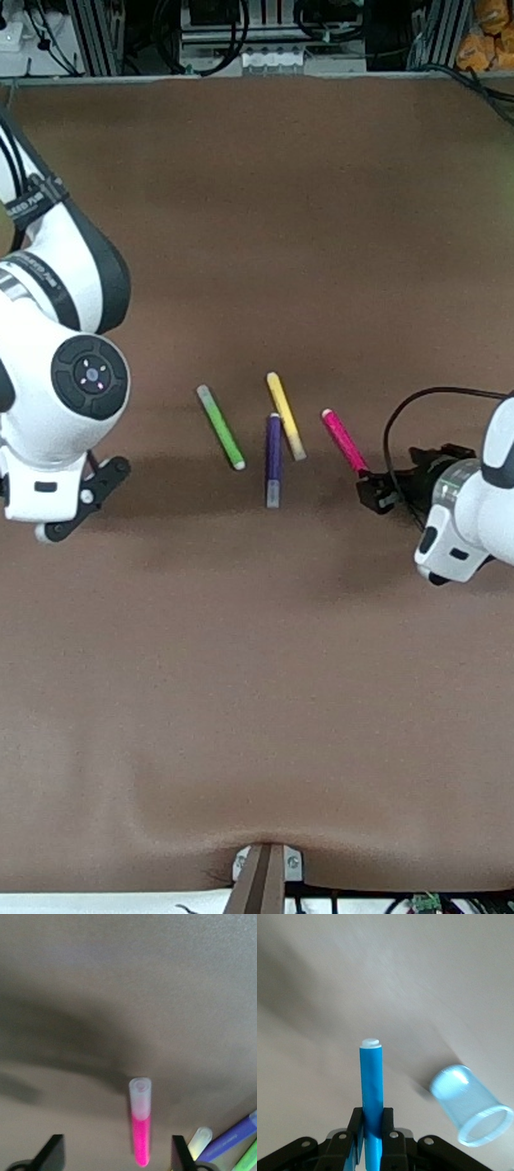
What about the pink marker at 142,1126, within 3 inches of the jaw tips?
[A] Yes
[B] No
[A]
